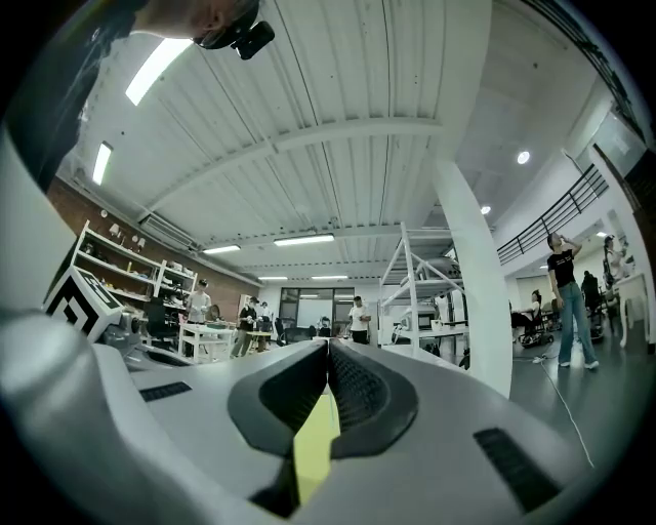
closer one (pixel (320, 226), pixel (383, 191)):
pixel (383, 191)
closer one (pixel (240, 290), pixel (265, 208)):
pixel (265, 208)
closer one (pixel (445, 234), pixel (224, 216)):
pixel (445, 234)
